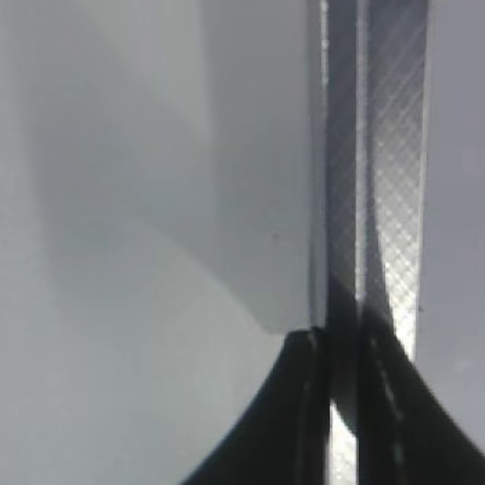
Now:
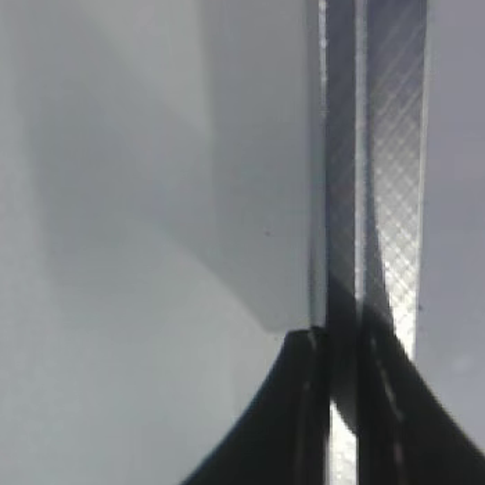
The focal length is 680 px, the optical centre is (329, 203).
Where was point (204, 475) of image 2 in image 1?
on the gripper
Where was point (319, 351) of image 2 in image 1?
on the gripper
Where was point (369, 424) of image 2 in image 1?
on the gripper
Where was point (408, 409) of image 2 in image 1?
on the gripper
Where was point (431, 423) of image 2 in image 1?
on the gripper
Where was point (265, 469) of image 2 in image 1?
on the gripper
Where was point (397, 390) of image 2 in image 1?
on the gripper
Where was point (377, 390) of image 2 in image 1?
on the gripper
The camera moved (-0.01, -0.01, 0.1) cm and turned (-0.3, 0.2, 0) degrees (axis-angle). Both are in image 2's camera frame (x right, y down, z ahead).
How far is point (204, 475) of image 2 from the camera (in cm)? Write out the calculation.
Match in image 1: it moves with the camera, so can't triangulate
Estimated depth ≈ 7.5 cm
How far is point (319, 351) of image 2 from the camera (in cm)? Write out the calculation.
Match in image 1: it moves with the camera, so can't triangulate
Estimated depth ≈ 10.6 cm
